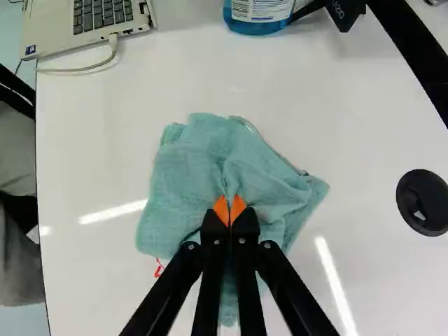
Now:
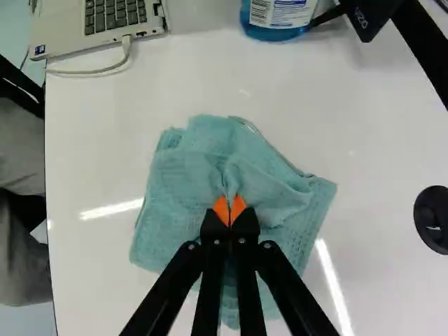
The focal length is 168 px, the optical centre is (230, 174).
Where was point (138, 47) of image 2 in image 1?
[125, 45]
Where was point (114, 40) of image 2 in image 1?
[102, 38]
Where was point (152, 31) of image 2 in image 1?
[138, 29]
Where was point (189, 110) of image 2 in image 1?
[175, 104]
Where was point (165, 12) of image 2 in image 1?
[151, 11]
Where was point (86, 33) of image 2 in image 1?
[74, 33]
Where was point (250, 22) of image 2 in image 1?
[233, 17]
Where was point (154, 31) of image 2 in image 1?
[140, 29]
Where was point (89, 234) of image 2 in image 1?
[79, 225]
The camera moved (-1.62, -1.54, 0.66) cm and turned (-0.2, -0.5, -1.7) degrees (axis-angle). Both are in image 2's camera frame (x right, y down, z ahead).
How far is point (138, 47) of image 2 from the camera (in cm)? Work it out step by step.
Same point in image 1: (125, 45)
Lens distortion: small
Without the rotation = (125, 45) rotated by (0.2, 0.5, 1.7) degrees = (131, 42)
Parallax in x = 131 - 138 = -7 px, too small to triangulate
Depth by eye ≈ 26.4 cm
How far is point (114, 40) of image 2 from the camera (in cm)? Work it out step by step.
Same point in image 1: (102, 38)
Lens distortion: small
Without the rotation = (102, 38) rotated by (0.2, 0.5, 1.7) degrees = (108, 34)
Parallax in x = 108 - 114 = -6 px, too small to triangulate
Depth by eye ≈ 25.6 cm
